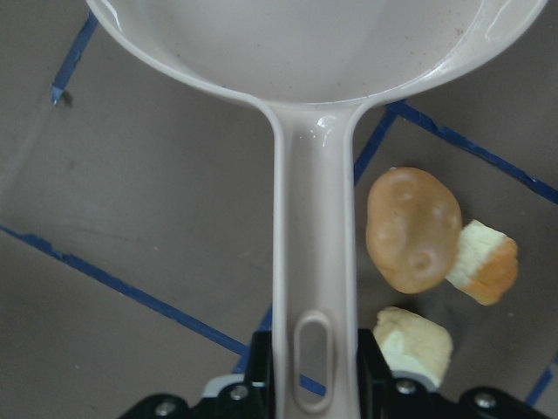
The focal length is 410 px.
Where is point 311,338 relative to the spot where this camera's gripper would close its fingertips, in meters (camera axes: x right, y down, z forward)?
(0.006, 0.018, 0.077)

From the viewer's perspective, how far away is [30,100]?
339 millimetres

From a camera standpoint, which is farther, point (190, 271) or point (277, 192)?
point (190, 271)

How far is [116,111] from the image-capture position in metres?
0.340

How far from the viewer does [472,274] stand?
0.325 meters

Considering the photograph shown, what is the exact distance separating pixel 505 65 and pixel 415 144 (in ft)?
0.317

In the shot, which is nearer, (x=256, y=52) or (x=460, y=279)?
(x=256, y=52)

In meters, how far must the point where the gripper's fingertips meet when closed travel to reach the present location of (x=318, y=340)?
0.082

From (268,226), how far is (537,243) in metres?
0.235

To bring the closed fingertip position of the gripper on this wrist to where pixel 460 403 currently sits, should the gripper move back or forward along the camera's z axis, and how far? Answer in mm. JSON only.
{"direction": "back", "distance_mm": 57}

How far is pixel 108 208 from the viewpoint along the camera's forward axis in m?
0.349

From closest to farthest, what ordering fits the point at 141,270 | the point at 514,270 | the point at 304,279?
1. the point at 304,279
2. the point at 514,270
3. the point at 141,270

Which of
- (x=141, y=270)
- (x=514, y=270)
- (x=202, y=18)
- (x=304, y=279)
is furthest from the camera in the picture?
(x=141, y=270)

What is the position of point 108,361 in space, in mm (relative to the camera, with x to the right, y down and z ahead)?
(-155, 137, 364)

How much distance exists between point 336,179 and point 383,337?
20.8cm

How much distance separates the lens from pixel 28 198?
1.141 ft

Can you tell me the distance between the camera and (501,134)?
0.341 metres

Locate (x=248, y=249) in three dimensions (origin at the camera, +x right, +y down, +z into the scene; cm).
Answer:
(-2.8, 3.5, 35.3)

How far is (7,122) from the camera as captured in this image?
1.118 feet

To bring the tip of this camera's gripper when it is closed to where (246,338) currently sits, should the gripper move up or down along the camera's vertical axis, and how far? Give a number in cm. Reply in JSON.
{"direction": "down", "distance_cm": 5.7}

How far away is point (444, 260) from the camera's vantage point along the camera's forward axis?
316 mm

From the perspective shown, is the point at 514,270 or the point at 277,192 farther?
the point at 514,270

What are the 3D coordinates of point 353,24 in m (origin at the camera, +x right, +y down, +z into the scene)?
(0.037, -0.095, 0.208)

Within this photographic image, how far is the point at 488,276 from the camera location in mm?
322

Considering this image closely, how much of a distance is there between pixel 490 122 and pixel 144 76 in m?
0.292

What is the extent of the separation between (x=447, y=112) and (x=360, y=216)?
0.113 meters

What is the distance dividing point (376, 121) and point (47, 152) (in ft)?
0.916
